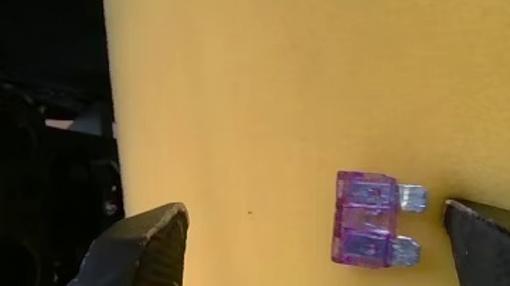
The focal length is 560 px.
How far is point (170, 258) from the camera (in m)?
0.095
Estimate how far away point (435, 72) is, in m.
0.099
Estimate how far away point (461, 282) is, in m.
0.093
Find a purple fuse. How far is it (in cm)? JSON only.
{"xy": [370, 197], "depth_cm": 10.1}
